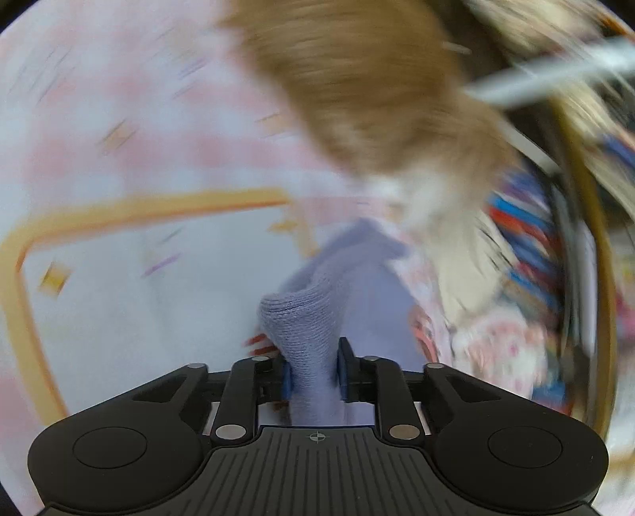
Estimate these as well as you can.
Q1. is the spot at (x=170, y=100) nearer to camera compared to the sweater @ (x=314, y=330)
A1. no

Q2. How far away does the spot at (x=553, y=406) sit from the point where this was shot, in cm? Leave out the unit.
A2. 45.7

Q3. Depth reading at the spot at (x=305, y=132), in cm? Leave out the unit.
A3. 25.7

Q4. Give me the depth of the spot at (x=294, y=154). Use cm. Leave out the unit.
A4. 23.8

Q5. Depth to the spot at (x=417, y=124), please. Use cm. Leave out the unit.
A5. 28.5

Q6. Guess how far the spot at (x=369, y=144) is from the lens. Use cm. Leave out the unit.
A6. 29.1

Q7. What is the distance between the camera and the spot at (x=239, y=337), in cm? Leave out the unit.
A7. 16.1

Q8. How far is the spot at (x=305, y=132) from the sweater @ (x=314, y=330), in cm? Leave out the unit.
A8. 20.6

